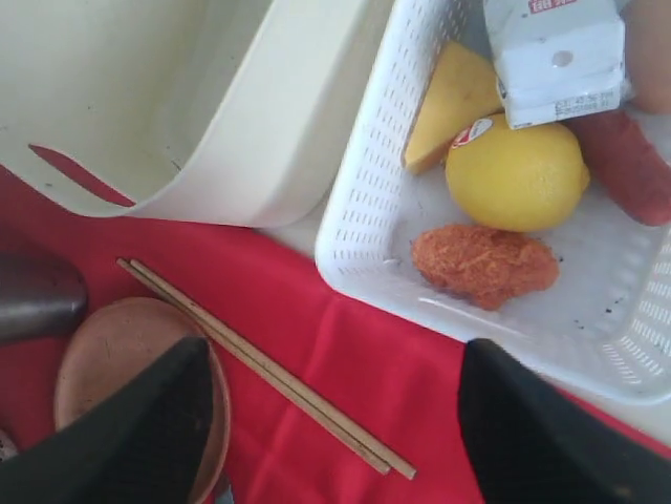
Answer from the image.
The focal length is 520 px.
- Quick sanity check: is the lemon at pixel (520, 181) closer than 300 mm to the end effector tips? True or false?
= True
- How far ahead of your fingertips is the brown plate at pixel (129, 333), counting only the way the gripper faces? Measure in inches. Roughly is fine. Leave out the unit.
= 9
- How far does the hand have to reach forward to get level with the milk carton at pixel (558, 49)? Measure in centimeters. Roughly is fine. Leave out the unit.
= 11
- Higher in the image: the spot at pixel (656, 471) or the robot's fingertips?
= The robot's fingertips
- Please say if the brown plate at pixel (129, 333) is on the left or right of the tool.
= left
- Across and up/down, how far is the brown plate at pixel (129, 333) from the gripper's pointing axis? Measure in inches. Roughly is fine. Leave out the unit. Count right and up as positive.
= (-6, -5)
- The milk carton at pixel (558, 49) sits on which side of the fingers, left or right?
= right
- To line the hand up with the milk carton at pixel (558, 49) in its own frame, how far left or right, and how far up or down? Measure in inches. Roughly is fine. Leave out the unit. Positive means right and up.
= (3, 3)
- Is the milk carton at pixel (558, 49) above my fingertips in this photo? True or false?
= True
